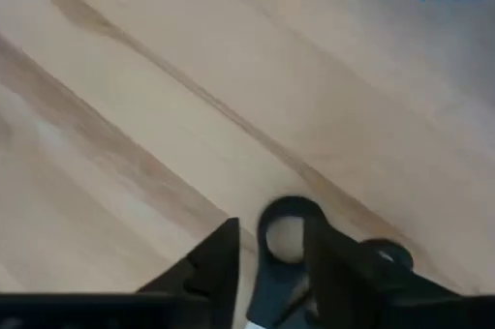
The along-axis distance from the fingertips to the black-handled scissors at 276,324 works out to 2 centimeters.
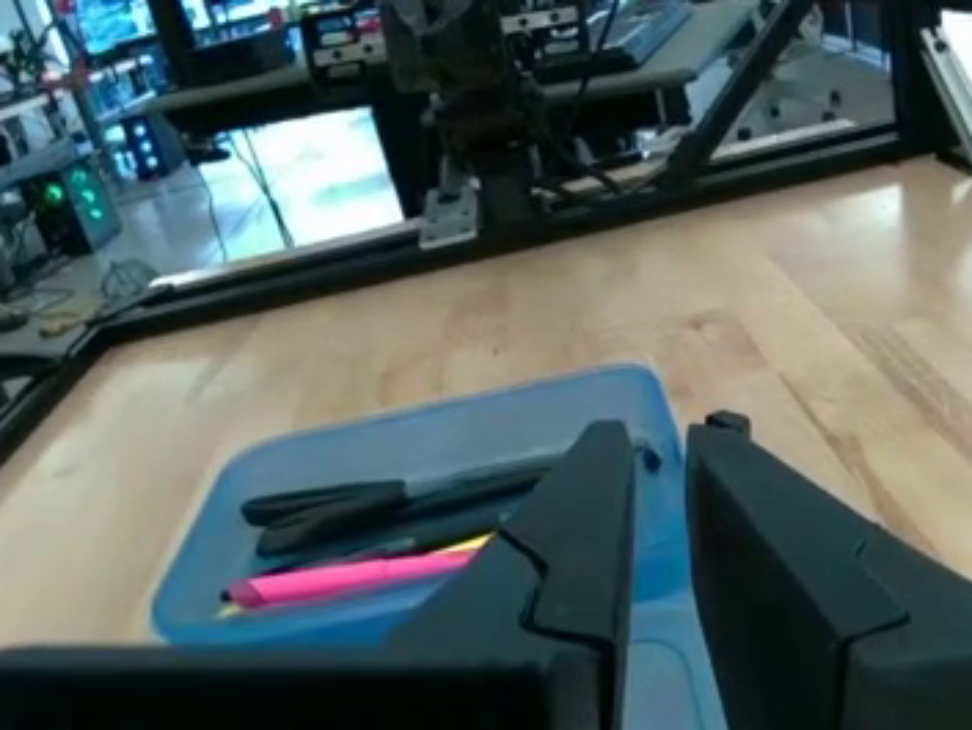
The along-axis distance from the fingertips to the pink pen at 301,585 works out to 21 centimeters.
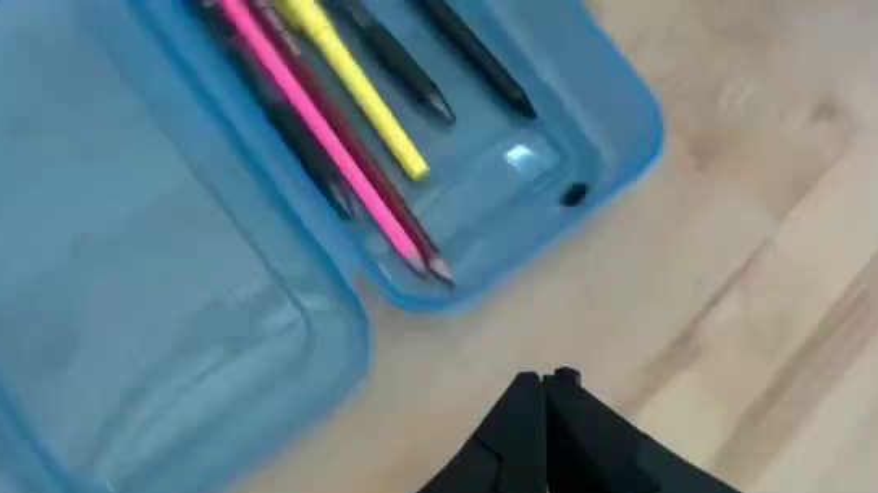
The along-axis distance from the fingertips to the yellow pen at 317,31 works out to 14 centimeters.
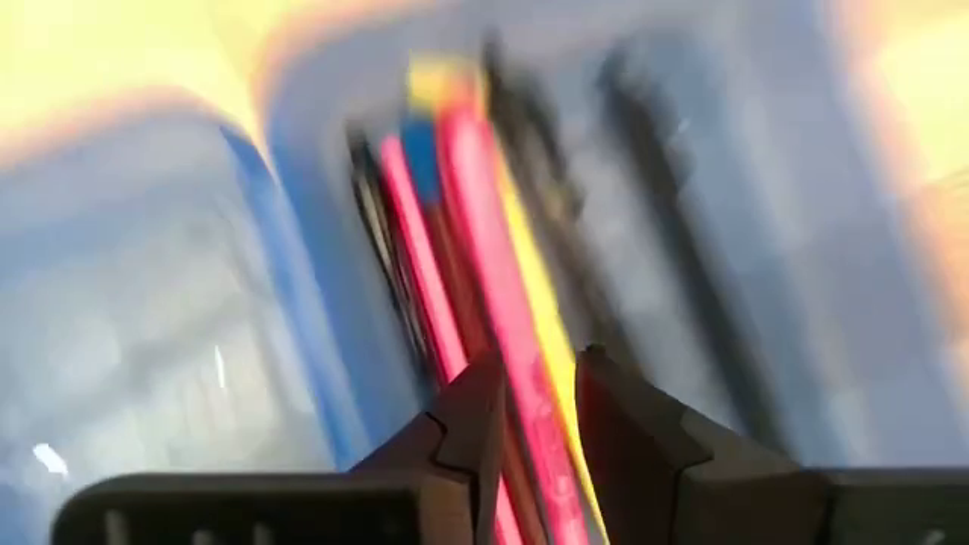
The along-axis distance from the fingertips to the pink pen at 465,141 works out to 3 centimeters.
